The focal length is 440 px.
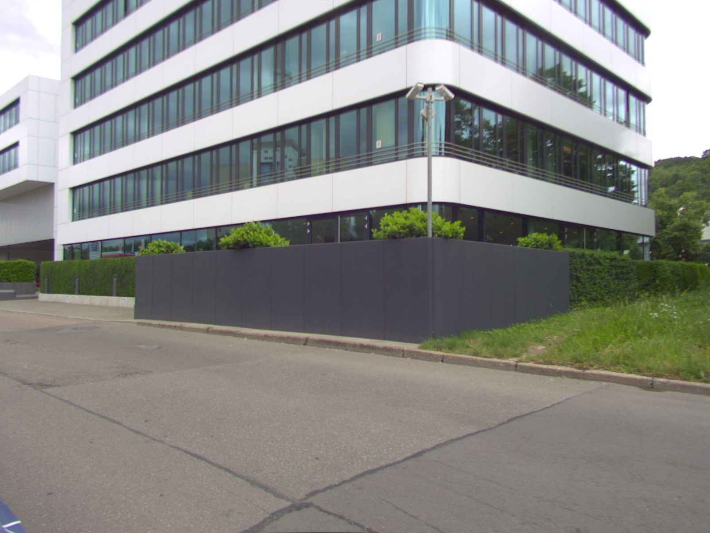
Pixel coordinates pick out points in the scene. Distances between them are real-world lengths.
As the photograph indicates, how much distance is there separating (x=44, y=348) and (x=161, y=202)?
14.8 metres

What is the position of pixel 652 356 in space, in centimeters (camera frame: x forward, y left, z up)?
(646, -414, -122)

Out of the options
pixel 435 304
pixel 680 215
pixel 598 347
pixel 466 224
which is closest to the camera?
pixel 598 347

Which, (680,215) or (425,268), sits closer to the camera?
(425,268)

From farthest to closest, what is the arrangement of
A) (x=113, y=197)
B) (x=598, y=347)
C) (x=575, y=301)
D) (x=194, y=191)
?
1. (x=113, y=197)
2. (x=194, y=191)
3. (x=575, y=301)
4. (x=598, y=347)

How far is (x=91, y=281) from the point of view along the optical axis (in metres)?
21.1

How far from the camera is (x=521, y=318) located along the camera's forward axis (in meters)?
9.86

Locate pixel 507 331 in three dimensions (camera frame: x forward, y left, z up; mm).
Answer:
(9138, -3059, -1265)

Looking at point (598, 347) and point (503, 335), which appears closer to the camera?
point (598, 347)

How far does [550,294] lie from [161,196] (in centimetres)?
1869

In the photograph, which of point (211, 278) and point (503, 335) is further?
point (211, 278)

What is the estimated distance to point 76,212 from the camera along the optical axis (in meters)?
27.9

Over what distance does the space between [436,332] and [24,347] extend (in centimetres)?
825

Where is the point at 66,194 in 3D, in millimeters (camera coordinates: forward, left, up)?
(28030, 19053, 4580)

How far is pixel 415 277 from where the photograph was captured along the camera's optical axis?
26.3 ft

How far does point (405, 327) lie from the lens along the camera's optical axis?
8.10 meters

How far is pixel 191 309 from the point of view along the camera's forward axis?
11611 millimetres

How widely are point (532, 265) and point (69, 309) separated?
18.4 metres

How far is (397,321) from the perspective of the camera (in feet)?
26.7

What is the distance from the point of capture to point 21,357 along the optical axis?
776 centimetres

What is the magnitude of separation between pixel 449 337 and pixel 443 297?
69cm

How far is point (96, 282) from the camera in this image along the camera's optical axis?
20839mm

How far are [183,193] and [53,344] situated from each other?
1330 centimetres
